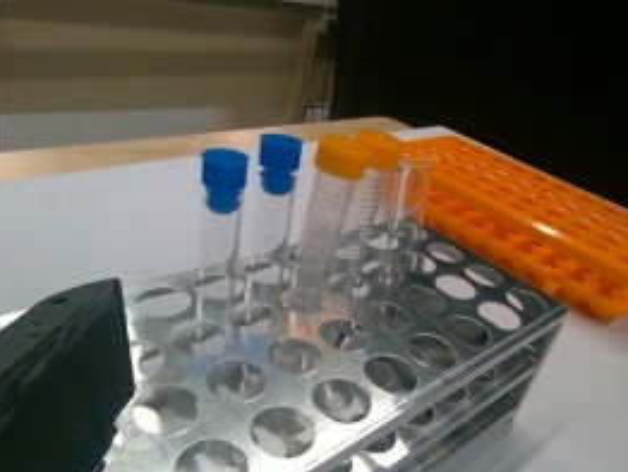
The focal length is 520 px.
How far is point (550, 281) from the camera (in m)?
0.384
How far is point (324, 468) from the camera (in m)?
0.148
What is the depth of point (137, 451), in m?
0.136
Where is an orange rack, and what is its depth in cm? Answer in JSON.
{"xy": [576, 245], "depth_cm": 37.0}
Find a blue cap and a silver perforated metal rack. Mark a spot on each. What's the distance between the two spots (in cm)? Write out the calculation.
Blue cap: at (224, 176), depth ~ 17.6 cm
Silver perforated metal rack: at (298, 410), depth ~ 15.8 cm
Gap across the image ~ 7.9 cm
Depth gap = 17.6 - 15.8 = 1.8 cm
Distance = sqrt(gap across the image**2 + depth gap**2) = sqrt(7.9**2 + 1.8**2) = 8.1 cm
